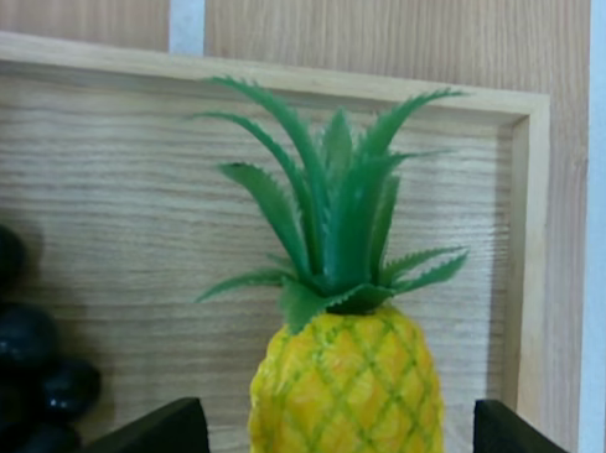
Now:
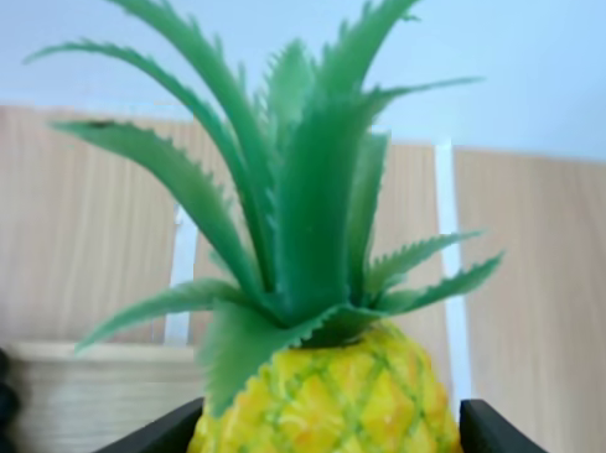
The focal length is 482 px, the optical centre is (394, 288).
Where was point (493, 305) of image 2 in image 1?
out of view
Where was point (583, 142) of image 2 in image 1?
out of view
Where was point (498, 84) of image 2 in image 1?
out of view
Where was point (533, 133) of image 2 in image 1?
out of view
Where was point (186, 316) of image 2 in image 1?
[199, 24]
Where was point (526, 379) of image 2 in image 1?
out of view
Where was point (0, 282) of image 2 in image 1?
out of view
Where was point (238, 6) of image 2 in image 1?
out of view
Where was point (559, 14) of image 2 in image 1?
out of view
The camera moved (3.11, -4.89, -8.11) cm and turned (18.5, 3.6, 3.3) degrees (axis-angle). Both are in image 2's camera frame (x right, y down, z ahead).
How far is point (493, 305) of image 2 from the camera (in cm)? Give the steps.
Match in image 1: out of view, so can't triangulate
Depth by eye ≈ 31.3 cm
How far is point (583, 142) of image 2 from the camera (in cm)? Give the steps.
Match in image 1: out of view, so can't triangulate
Depth by eye ≈ 34.8 cm
